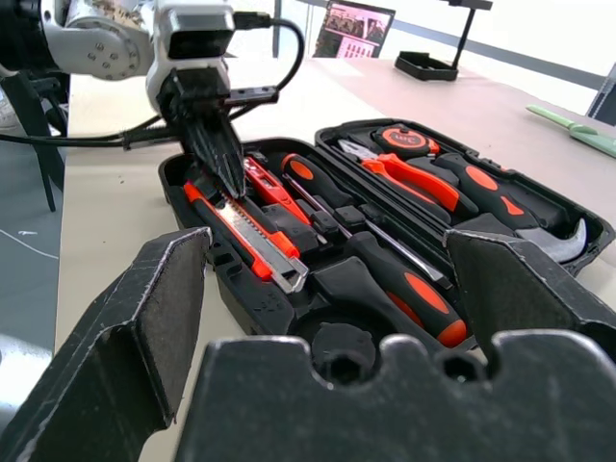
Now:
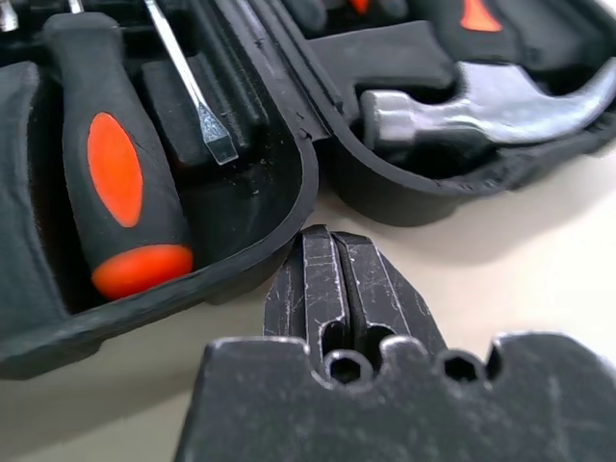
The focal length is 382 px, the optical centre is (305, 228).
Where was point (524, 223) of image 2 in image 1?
hidden
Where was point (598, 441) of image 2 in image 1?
on the gripper
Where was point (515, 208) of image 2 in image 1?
hidden
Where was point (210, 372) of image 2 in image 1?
on the gripper
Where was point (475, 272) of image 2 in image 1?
hidden
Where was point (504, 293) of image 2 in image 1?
hidden
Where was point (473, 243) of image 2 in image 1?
hidden
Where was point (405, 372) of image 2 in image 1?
on the gripper
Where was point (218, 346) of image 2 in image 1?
on the gripper
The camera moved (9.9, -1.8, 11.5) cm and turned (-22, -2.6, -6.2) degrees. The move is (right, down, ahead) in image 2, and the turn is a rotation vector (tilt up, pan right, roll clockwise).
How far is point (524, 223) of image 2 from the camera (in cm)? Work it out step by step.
In image 1: hidden, so can't triangulate
Depth ≈ 13.1 cm
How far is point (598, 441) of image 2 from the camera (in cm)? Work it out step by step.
In image 1: it moves with the camera, so can't triangulate
Depth ≈ 4.0 cm
